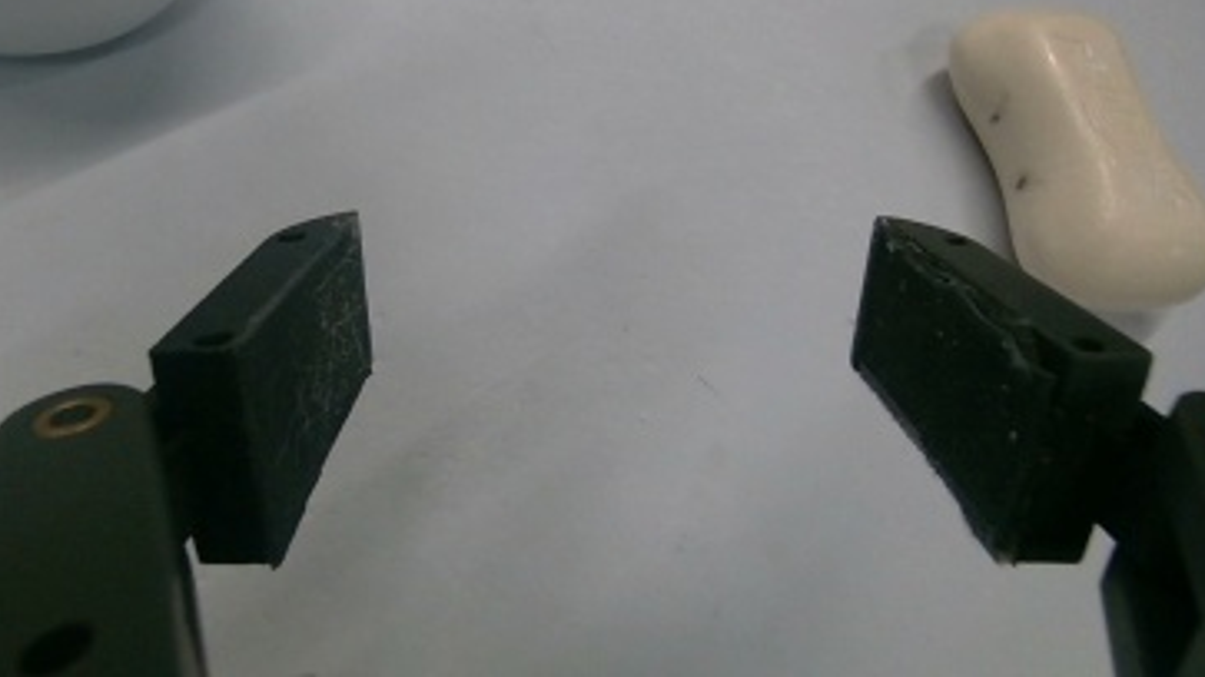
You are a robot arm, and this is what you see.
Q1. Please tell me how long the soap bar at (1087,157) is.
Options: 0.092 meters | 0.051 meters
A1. 0.092 meters

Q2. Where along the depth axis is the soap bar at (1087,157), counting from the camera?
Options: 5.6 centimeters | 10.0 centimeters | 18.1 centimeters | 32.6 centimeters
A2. 18.1 centimeters

